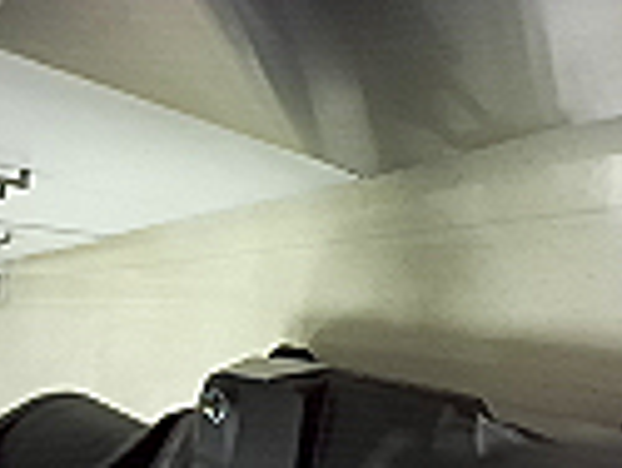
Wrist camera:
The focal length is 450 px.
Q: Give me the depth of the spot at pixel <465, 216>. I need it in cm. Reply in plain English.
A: 81.3 cm.
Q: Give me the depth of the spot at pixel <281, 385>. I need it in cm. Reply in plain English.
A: 67.9 cm.
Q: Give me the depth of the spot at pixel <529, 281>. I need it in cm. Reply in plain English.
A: 74.5 cm.
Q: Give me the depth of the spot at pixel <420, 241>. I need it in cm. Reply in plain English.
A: 85.5 cm.
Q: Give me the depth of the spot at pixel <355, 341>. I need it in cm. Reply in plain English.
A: 90.9 cm.
